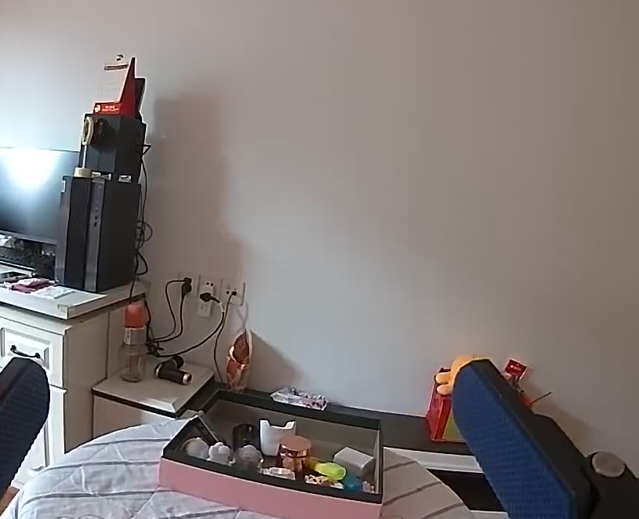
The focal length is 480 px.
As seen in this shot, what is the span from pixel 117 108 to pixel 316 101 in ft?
2.284

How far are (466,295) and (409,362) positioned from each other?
0.311m

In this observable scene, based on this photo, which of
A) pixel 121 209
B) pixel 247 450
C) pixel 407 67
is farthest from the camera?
pixel 407 67

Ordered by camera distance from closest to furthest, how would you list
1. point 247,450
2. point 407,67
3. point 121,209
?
1. point 247,450
2. point 121,209
3. point 407,67

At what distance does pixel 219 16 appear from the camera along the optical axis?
167.6 centimetres

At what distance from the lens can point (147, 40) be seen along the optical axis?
5.596 feet

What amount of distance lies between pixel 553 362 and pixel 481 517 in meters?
0.644

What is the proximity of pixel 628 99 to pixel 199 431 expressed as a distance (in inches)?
74.64

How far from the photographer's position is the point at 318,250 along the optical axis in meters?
1.697

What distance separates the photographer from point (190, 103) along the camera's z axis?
1.704m

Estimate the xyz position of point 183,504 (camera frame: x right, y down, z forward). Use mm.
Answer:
(-156, 306, 527)

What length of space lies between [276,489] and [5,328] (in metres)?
1.125

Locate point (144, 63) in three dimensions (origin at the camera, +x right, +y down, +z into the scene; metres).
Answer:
(-0.677, -0.778, 1.710)

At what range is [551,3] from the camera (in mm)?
1569

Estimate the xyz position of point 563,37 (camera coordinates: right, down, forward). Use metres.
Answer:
(0.988, -0.832, 1.577)

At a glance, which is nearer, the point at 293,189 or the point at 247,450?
the point at 247,450

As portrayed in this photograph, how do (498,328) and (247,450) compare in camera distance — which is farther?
(498,328)

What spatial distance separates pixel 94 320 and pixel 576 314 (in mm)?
1682

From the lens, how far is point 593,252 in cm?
161.5

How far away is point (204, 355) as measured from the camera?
1.734 meters

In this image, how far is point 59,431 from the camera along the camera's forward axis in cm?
124.7

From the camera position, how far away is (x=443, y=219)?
1.658 m

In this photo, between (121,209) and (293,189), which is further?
(293,189)
